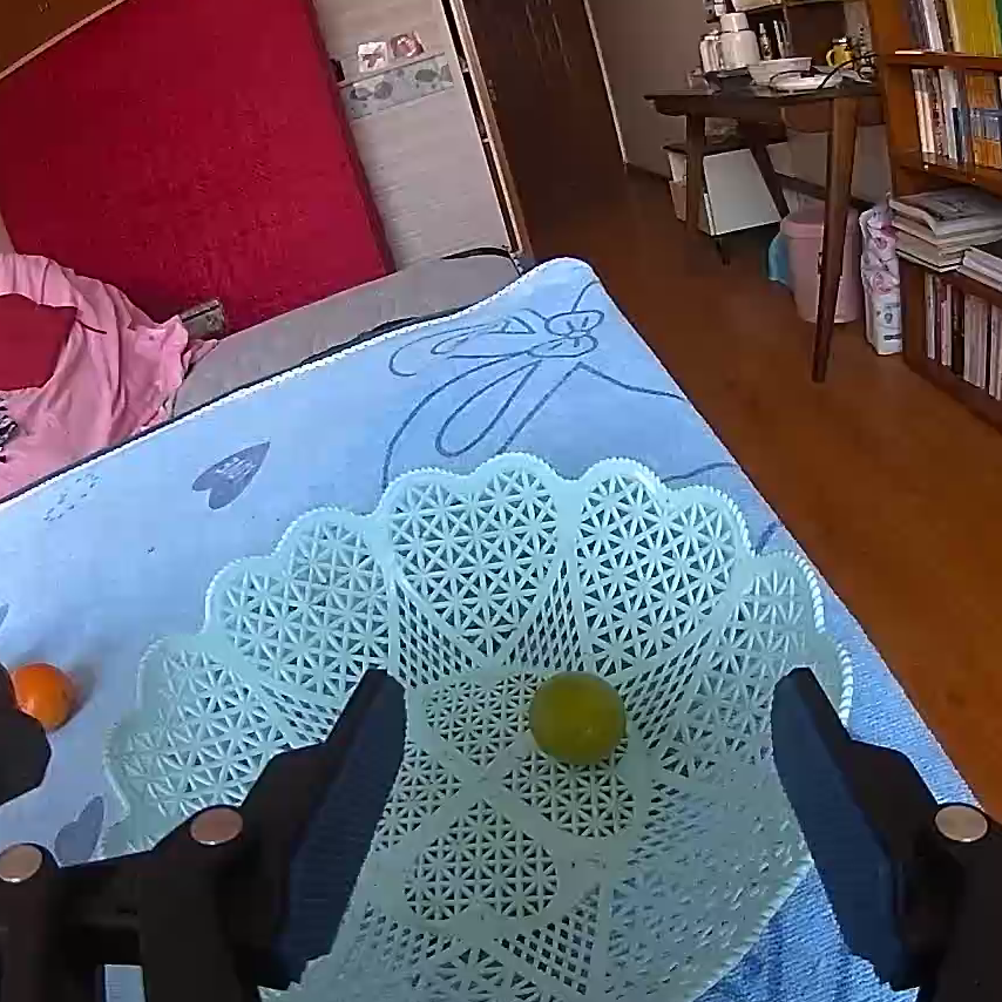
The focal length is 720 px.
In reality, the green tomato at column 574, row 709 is 2.9cm wide.
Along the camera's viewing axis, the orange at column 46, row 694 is 28.0cm out.
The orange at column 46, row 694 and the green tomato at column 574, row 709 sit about 27.8cm from each other.
